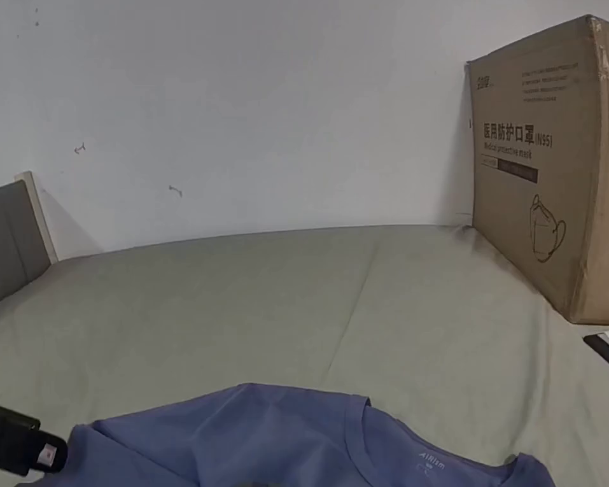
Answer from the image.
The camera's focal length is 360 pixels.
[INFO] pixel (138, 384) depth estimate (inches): 16.6
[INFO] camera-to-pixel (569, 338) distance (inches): 18.0
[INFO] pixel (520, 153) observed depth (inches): 28.0
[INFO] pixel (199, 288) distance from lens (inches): 28.5
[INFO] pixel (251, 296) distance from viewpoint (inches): 26.2
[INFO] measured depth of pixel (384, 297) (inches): 24.3
